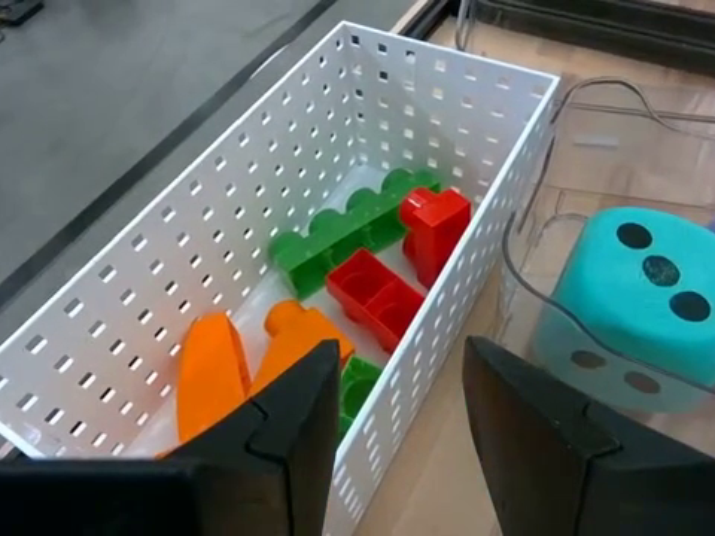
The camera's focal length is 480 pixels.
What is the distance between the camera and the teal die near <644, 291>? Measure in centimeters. around 22.5 centimeters
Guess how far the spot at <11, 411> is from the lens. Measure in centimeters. around 19.9 centimeters
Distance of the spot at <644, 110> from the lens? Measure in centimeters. around 42.0 centimeters
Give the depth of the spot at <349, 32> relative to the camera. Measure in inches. around 12.1 inches
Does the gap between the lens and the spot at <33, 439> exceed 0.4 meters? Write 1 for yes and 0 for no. 0
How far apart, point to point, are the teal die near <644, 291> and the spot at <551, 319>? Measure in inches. around 1.7 inches
